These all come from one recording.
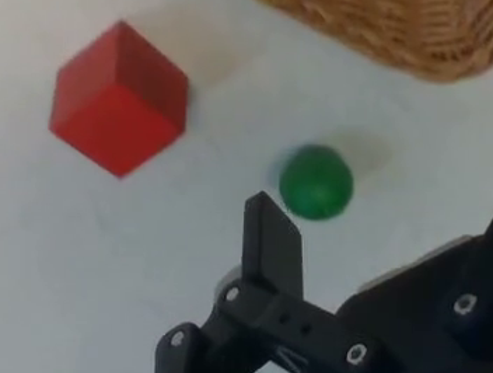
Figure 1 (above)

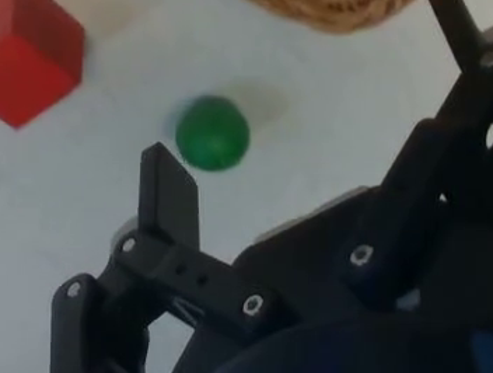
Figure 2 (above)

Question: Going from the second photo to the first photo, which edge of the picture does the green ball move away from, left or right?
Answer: left

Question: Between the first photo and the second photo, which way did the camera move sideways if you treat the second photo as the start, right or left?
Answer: left

